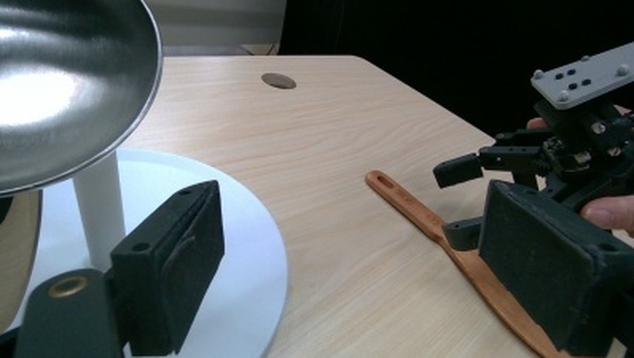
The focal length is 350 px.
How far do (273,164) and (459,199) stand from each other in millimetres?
199

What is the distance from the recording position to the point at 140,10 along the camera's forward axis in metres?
0.093

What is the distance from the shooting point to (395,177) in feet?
1.196

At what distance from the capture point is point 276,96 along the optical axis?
1.436ft

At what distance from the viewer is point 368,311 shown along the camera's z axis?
0.749 ft

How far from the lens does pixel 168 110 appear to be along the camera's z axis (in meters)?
0.349

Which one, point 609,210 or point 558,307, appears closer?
point 558,307

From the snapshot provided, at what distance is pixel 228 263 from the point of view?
216 mm

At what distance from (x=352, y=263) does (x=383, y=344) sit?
61mm

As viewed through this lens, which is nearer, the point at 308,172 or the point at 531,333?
the point at 531,333

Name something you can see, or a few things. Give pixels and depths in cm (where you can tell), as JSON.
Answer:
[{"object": "hanging metal ladle bowl", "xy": [54, 83]}, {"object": "spatula", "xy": [426, 218], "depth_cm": 30.9}]

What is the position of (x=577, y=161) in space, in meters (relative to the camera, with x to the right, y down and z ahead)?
(0.176, -0.012, 0.232)

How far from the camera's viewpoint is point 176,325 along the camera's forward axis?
0.070 m

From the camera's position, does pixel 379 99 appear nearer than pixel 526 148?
No

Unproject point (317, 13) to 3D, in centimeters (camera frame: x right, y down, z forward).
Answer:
(0.3, -64.6, 134.3)

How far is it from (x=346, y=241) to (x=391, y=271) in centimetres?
4.1

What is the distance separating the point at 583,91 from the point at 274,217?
0.225m

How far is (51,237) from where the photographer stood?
19.6cm
